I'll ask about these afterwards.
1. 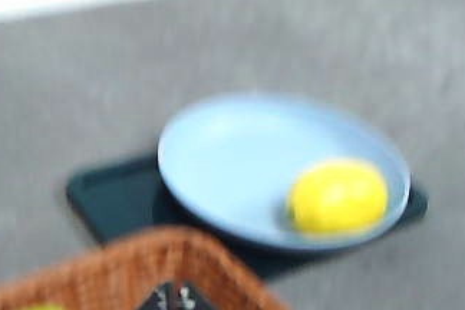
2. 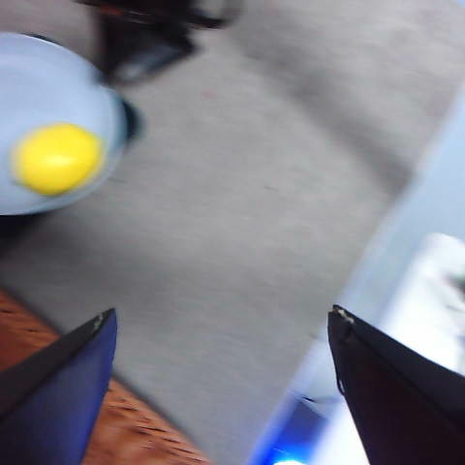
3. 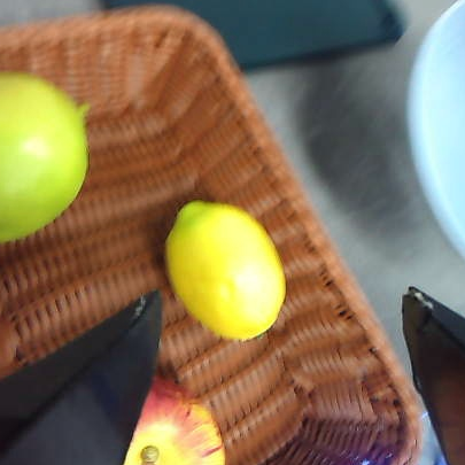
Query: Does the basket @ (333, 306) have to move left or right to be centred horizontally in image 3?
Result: left
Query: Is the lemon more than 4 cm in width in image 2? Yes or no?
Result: yes
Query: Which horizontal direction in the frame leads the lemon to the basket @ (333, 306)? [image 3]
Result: right
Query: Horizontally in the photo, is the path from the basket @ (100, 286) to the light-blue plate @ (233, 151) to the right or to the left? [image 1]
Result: right
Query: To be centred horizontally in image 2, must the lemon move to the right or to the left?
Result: right
